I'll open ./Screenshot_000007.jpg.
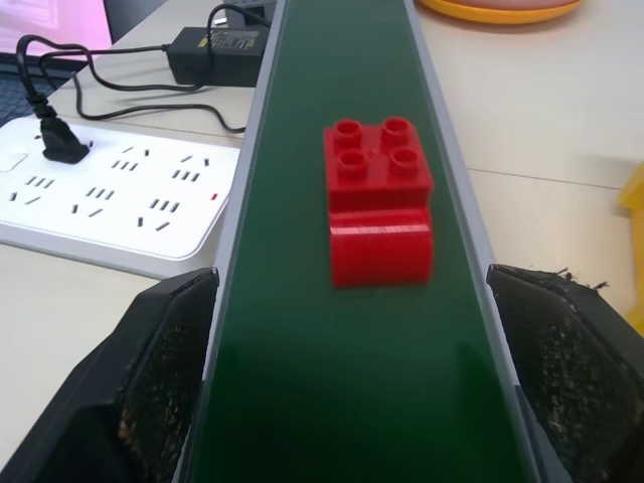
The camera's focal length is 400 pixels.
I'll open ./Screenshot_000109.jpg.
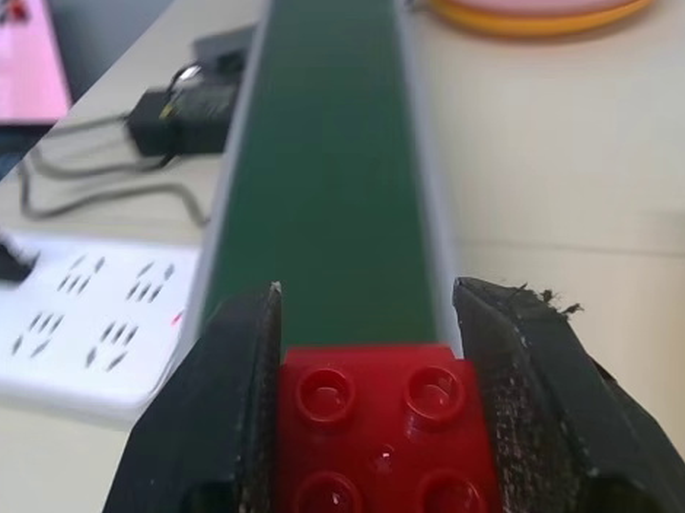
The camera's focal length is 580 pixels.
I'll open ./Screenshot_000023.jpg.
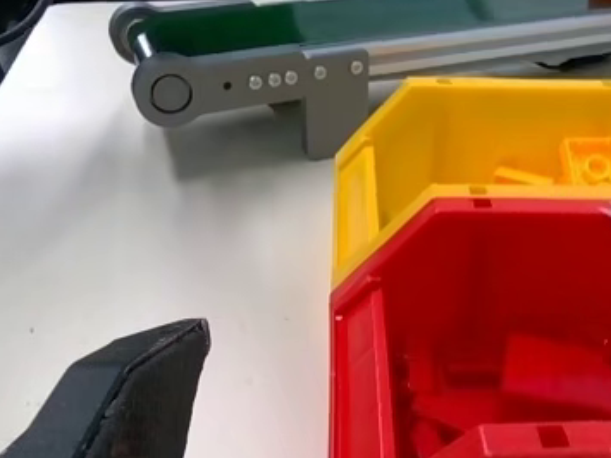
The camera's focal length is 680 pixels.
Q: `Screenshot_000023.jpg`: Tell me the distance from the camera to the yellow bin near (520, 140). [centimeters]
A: 34.8cm
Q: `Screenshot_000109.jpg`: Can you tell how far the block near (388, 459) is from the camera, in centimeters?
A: 7.9cm
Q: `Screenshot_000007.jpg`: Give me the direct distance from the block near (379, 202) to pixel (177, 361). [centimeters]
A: 7.2cm
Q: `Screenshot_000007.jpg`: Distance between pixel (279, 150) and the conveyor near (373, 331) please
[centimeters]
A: 9.2cm
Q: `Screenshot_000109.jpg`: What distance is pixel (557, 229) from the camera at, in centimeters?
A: 32.4cm
